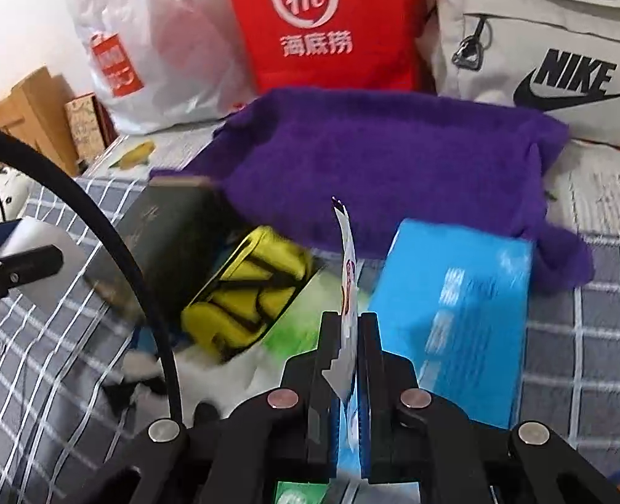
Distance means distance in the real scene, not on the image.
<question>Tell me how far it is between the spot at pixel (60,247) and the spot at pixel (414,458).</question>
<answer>9.2 inches</answer>
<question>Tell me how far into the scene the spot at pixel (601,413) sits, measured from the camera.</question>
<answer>6.6 inches</answer>
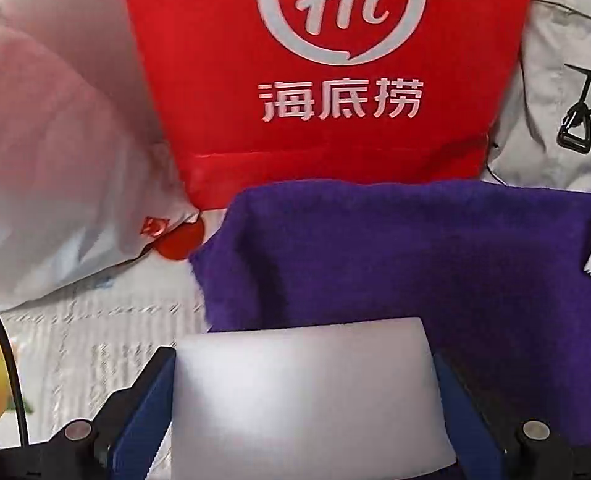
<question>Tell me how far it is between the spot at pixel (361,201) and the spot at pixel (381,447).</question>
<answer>6.6 inches</answer>
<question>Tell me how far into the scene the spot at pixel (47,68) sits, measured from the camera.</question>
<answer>6.4 inches</answer>
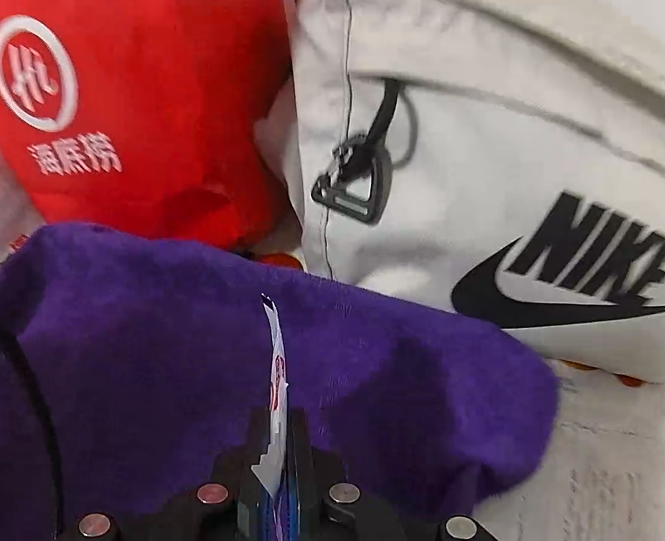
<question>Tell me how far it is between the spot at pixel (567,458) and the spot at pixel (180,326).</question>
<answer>9.2 inches</answer>
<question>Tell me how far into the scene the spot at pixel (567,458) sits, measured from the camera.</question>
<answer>6.0 inches</answer>
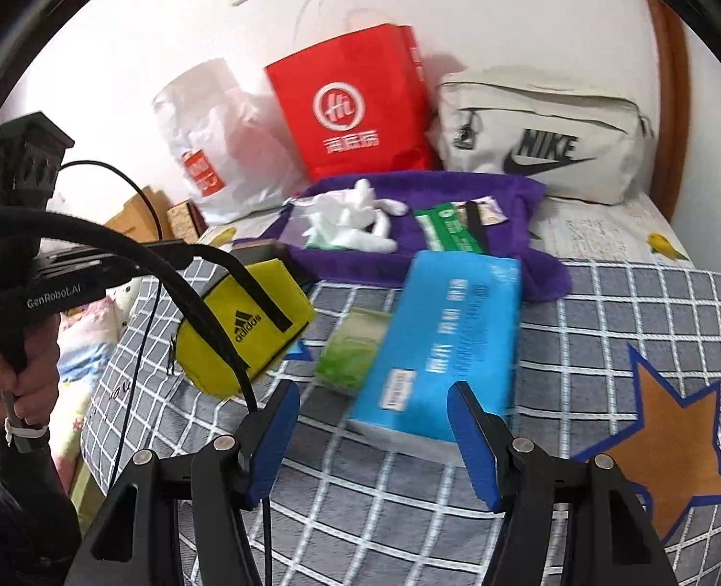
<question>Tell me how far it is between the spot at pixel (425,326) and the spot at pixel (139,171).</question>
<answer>45.9 inches</answer>
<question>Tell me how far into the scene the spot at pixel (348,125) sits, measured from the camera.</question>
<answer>16.5 inches</answer>
